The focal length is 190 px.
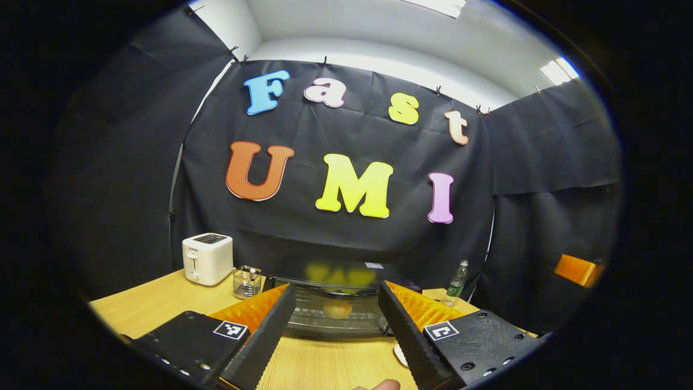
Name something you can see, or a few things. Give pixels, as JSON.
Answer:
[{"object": "electric oven", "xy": [334, 303]}]

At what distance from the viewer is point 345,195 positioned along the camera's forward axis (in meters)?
0.829

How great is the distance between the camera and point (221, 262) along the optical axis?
19.14 inches

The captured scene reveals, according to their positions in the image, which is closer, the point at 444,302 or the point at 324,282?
the point at 324,282

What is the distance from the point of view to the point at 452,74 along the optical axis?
4.058ft

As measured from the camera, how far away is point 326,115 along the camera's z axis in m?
0.883

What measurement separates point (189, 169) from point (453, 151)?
4.583 ft

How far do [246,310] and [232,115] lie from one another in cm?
104.4

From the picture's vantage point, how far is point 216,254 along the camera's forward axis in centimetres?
45.5

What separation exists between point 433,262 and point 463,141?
2.688 ft

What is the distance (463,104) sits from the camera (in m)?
1.050

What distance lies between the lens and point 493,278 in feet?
2.317

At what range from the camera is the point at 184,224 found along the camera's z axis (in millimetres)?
661

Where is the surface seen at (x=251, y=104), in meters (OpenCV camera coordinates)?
(-0.500, -0.557, 0.823)

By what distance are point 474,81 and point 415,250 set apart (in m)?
2.000

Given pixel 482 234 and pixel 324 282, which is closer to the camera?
pixel 324 282

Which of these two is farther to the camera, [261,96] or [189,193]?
[261,96]

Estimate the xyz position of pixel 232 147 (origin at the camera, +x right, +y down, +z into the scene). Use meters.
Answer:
(-0.545, -0.265, 0.770)
